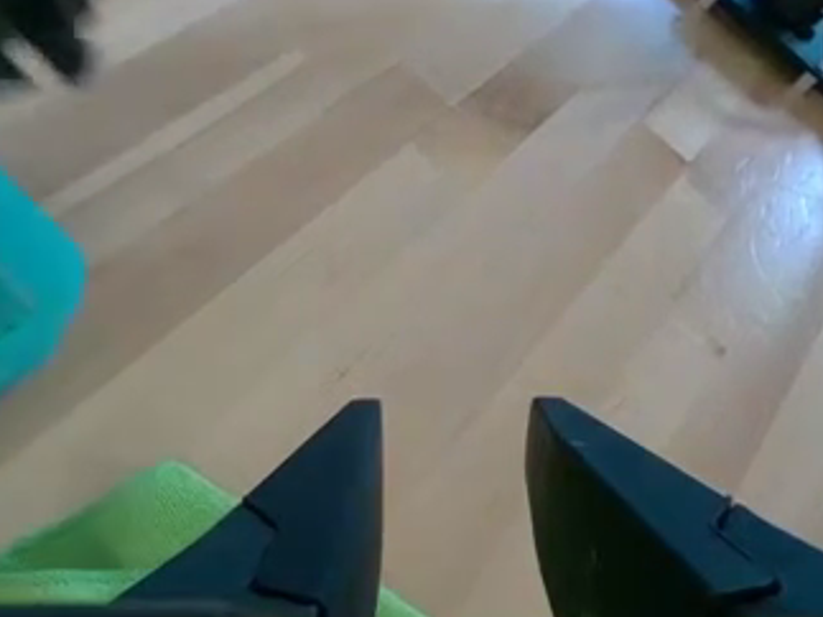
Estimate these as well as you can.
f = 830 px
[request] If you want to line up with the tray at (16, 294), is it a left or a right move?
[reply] With respect to the fingers, the tray at (16, 294) is located on the left.
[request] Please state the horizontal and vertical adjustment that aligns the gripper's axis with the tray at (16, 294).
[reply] The in-plane displacement from the gripper axis to the tray at (16, 294) amounts to 157 mm left and 59 mm down.
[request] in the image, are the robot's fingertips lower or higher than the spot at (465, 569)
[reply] The robot's fingertips are higher in the image.
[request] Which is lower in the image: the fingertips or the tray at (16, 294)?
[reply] In the image, the fingertips appear lower than the tray at (16, 294).
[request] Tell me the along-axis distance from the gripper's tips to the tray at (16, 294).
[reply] The along-axis distance from the fingertips to the tray at (16, 294) works out to 227 mm.
